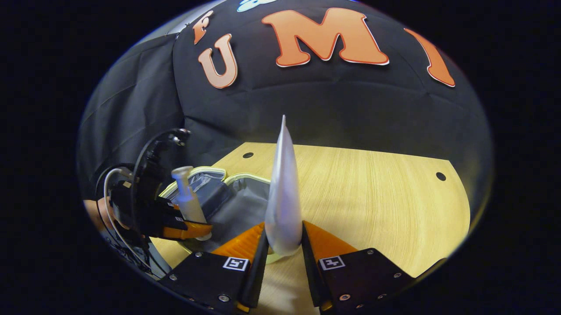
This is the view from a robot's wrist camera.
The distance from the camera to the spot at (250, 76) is 18 inches.
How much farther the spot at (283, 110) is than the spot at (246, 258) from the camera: 18 inches.
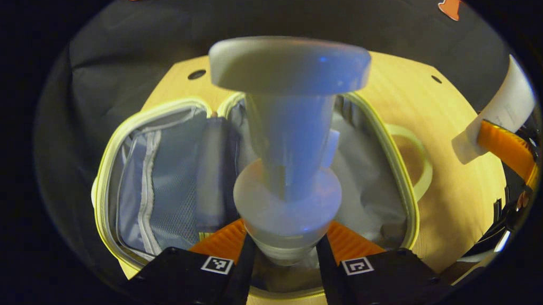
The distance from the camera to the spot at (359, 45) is 17 inches.
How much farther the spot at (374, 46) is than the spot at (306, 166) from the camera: 14 inches.
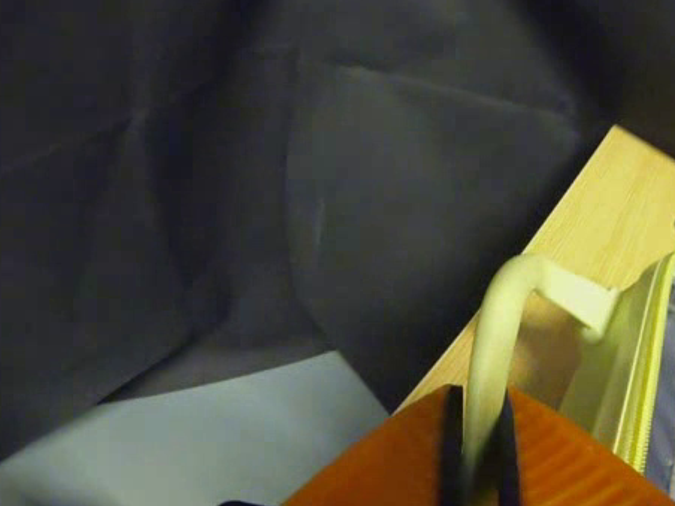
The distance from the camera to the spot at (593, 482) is 3 inches.
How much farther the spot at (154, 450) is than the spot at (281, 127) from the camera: 9 inches.
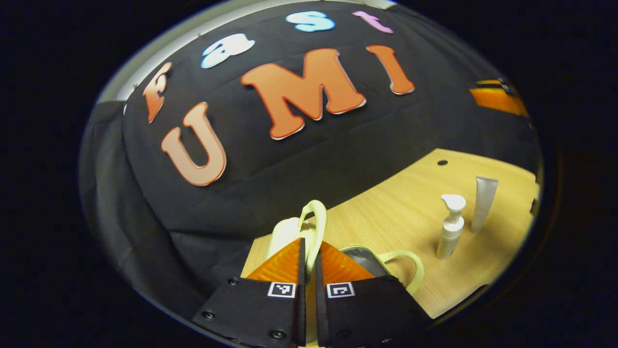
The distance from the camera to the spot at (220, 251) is 19 inches.
